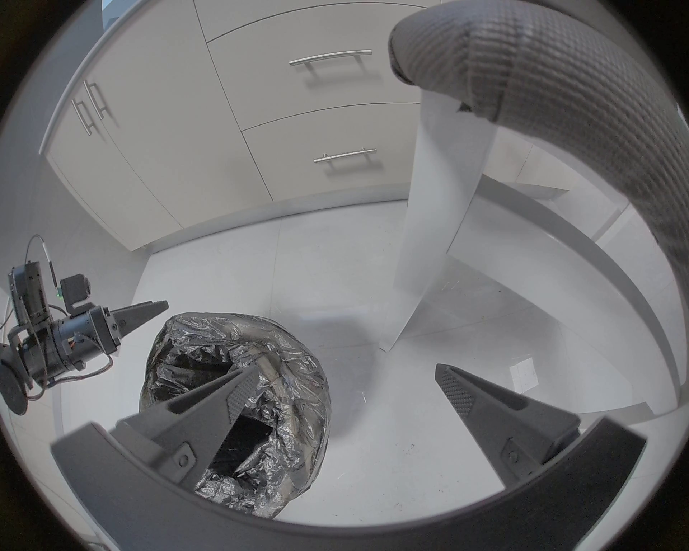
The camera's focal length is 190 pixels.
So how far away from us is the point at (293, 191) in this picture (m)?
0.495

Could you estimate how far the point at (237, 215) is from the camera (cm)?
59.8

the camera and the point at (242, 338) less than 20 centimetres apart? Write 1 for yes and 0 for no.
1

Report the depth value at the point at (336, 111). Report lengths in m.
0.322

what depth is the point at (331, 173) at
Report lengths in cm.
46.1

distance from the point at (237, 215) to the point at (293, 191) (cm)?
26.4

